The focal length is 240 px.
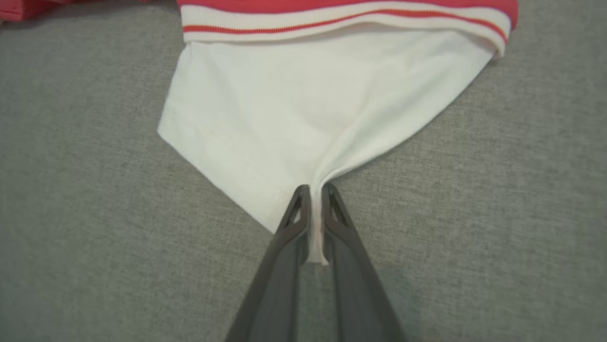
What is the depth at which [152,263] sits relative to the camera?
0.111 m

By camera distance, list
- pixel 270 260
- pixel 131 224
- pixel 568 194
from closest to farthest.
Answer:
pixel 270 260 → pixel 568 194 → pixel 131 224

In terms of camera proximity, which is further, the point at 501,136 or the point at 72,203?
the point at 72,203

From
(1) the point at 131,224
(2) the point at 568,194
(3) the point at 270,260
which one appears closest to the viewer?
(3) the point at 270,260

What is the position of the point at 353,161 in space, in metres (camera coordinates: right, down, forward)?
(0.021, -0.004, 0.102)

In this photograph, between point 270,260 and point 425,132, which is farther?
point 425,132

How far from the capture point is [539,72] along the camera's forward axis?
0.104 meters

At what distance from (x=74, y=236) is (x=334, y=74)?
155 millimetres

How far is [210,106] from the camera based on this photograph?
0.116 meters

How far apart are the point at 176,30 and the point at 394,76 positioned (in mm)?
131

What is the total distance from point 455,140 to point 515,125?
2.6cm

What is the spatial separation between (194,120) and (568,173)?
0.159m

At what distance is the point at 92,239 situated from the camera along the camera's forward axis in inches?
4.72

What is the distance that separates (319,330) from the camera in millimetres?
92

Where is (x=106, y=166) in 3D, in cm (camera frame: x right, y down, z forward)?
(-10.4, -0.3, 12.8)

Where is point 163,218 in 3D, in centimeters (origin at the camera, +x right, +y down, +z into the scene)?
(-6.6, 2.2, 11.4)

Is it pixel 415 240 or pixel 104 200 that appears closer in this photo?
pixel 415 240

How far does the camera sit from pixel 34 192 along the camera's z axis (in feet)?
0.442

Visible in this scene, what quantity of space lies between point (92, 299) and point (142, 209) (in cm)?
4.8

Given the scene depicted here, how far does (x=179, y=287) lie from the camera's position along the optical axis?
0.106m

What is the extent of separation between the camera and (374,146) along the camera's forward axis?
10.2 centimetres

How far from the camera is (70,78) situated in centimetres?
15.2

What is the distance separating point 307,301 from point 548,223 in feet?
0.315
